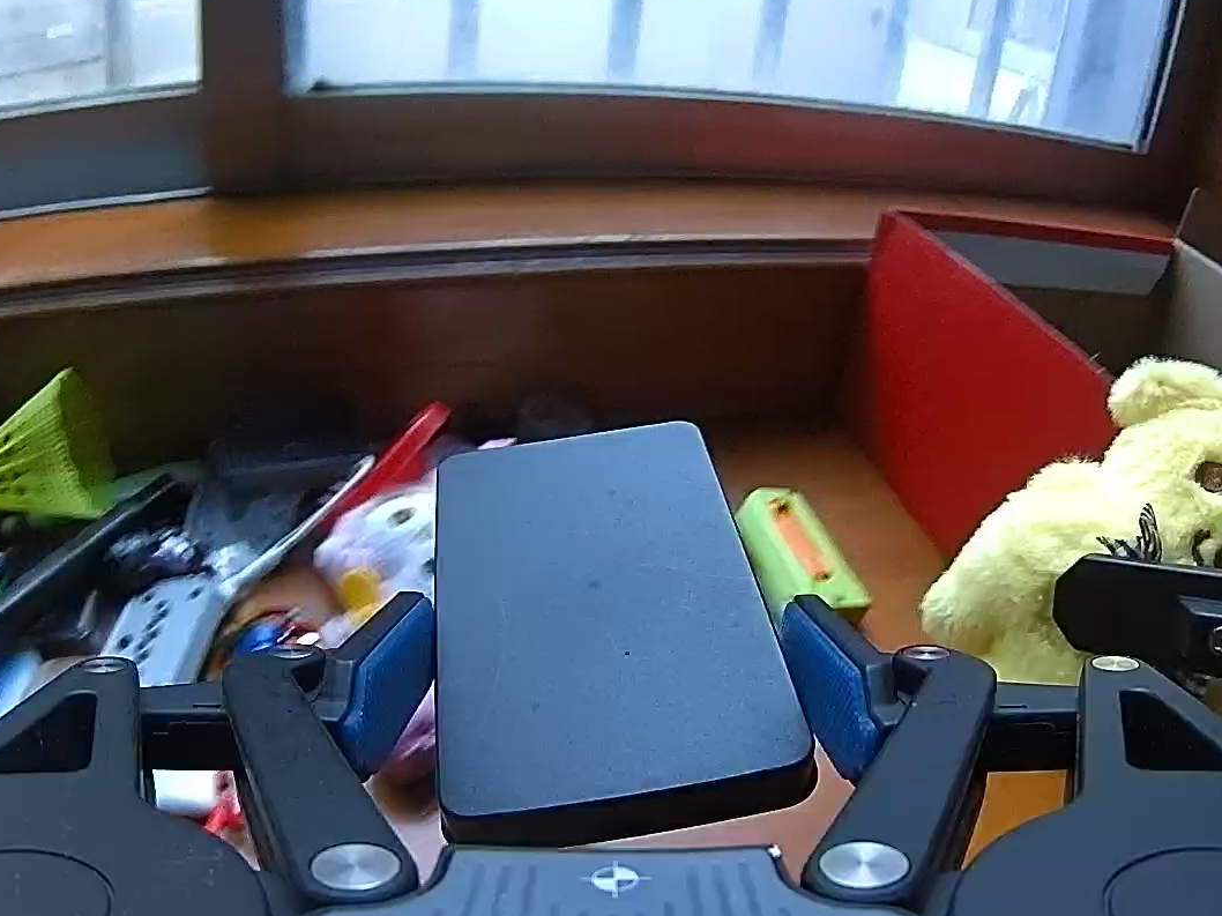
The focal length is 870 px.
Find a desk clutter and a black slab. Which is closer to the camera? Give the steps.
Desk clutter: pixel (52, 574), depth ~ 27.0 cm
Black slab: pixel (611, 609), depth ~ 13.6 cm
Depths: 13.6 < 27.0
Closer to the camera: black slab
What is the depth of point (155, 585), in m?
0.290
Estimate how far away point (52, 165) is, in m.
0.390
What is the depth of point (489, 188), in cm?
43.8
